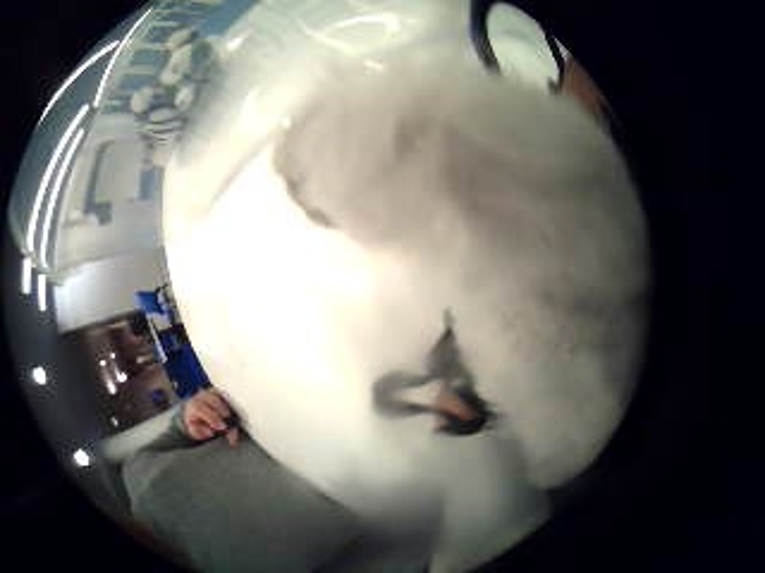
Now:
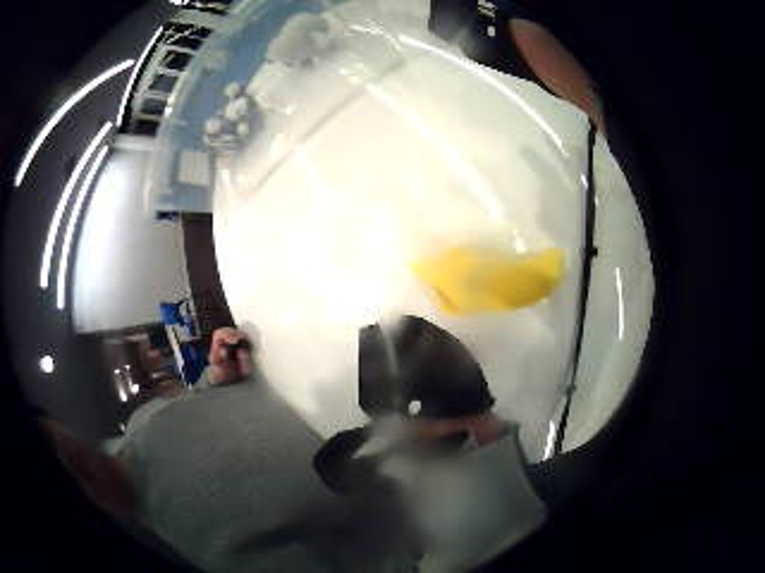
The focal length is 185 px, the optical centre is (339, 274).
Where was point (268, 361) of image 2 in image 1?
[262, 439]
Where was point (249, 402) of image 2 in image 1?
[246, 469]
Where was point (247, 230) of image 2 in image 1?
[203, 279]
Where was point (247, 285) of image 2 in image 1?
[217, 356]
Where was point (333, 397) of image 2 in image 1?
[349, 491]
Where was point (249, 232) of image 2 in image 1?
[207, 285]
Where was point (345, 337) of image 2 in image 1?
[375, 474]
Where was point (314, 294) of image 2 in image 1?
[329, 428]
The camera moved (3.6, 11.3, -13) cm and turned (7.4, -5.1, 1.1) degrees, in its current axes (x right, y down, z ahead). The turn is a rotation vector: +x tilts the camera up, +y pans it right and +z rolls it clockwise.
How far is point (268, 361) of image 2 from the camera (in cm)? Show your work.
Same point in image 1: (262, 439)
Lens distortion: too large to triangulate
Depth by eye: about 30.6 cm
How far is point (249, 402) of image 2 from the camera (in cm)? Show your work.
Same point in image 1: (246, 469)
Lens distortion: too large to triangulate
Depth by eye: about 28.9 cm
